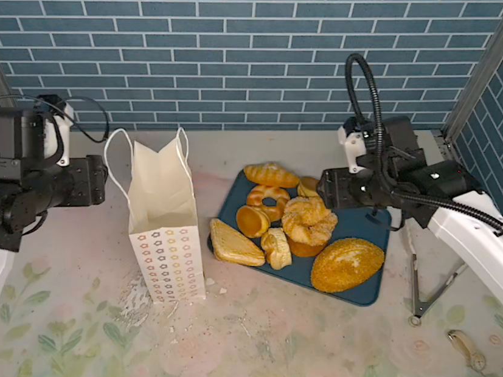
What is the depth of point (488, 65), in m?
1.097
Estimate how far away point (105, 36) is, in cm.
105.8
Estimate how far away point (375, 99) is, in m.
0.593
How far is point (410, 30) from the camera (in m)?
1.043
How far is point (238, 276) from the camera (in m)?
0.968
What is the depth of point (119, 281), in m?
0.964
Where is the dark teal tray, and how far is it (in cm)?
(375, 230), 103.3 cm
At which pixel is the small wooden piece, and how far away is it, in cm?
(474, 360), 83.4 cm
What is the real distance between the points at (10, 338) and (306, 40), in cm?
91.0
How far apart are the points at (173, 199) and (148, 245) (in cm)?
24.5
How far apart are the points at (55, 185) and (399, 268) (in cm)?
75.7
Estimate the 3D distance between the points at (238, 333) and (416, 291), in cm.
38.4
